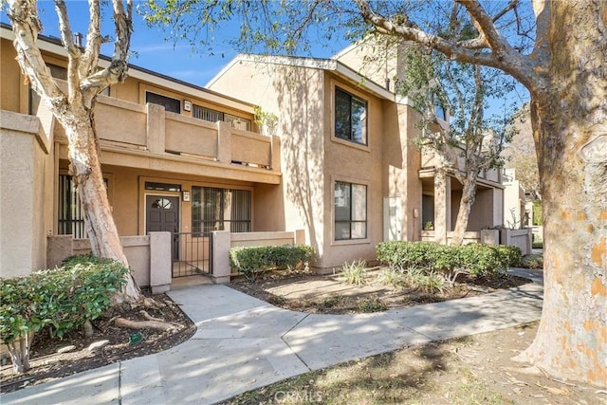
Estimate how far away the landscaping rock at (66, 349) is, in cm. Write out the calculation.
Opposite edges: (56, 351), (76, 347)
Real size ≈ 27.3 cm
Size in pixels = √((76 − 56)² + (351 − 347)²) = 20 px
Focal length ≈ 320 px
Distance = focal length × real size / size in pixels = 320 × 27.3 / 20 = 436.8 cm
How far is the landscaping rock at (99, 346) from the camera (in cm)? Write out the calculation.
Opposite edges: (87, 348), (109, 341)
Real size ≈ 32.4 cm
Size in pixels = √((109 − 87)² + (348 − 341)²) = 23 px
Distance = focal length × real size / size in pixels = 320 × 32.4 / 23 = 450.8 cm
